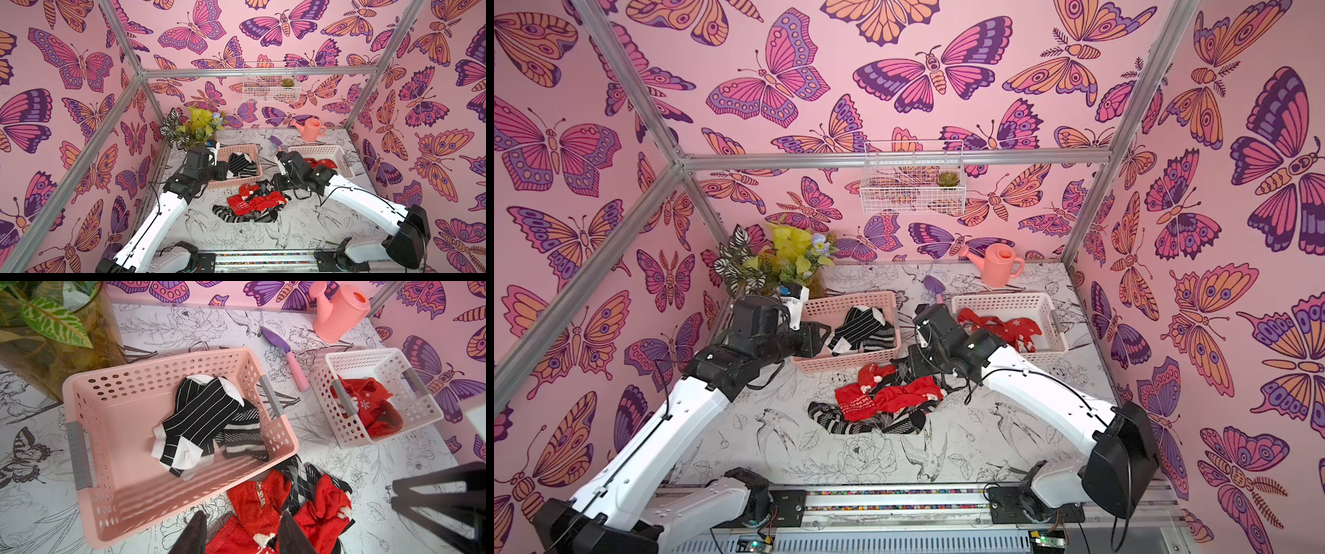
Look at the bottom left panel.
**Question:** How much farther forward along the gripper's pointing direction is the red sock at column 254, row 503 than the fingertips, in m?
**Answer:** around 0.133m

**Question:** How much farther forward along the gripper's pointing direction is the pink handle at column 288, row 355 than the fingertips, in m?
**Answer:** around 0.424m

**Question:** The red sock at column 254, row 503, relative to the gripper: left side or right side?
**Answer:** right

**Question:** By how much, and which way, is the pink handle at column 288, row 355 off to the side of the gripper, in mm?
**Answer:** right: 115mm

